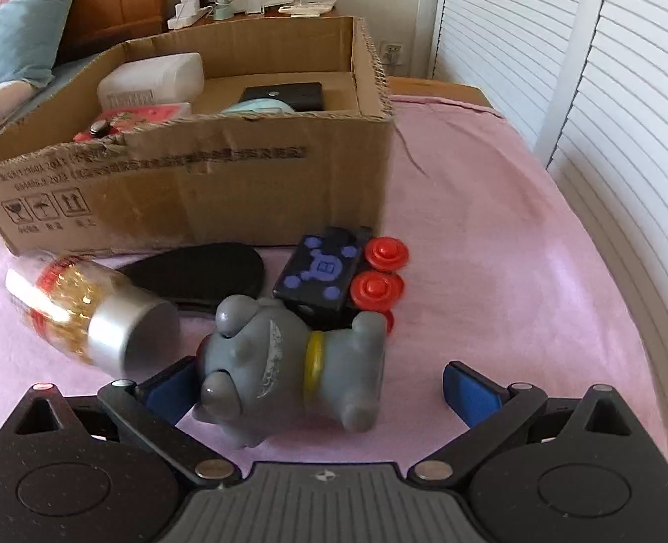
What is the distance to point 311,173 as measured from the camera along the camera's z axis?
0.154 meters

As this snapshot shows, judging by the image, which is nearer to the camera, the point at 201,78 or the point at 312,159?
the point at 312,159

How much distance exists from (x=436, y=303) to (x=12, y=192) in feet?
0.784

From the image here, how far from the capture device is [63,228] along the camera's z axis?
6.70 inches

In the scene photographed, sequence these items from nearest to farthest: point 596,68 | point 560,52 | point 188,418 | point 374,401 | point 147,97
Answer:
point 374,401, point 188,418, point 147,97, point 596,68, point 560,52

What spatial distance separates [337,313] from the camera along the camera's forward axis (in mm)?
140

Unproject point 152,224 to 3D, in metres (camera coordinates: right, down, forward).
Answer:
(-0.093, -0.024, 0.174)

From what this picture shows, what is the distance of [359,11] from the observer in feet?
3.230

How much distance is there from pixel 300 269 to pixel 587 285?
16.4 cm

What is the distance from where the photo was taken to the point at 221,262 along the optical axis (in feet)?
0.572

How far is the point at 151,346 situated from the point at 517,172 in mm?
261

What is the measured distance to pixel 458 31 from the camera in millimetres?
847

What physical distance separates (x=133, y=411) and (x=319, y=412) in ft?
0.213

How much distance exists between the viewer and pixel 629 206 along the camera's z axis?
333 mm

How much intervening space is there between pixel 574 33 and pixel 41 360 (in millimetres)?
665

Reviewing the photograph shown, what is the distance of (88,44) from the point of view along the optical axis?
2.484 ft

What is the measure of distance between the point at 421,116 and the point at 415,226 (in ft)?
0.477

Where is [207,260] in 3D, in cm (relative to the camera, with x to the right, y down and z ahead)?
(-6.2, -0.5, 17.4)

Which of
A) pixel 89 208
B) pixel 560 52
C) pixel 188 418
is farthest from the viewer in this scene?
pixel 560 52

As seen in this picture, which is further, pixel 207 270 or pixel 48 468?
pixel 207 270

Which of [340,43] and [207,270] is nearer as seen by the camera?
[207,270]

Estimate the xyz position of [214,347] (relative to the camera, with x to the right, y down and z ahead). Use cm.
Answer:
(-4.1, 2.6, 12.1)

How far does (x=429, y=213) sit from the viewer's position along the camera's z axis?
0.219 m
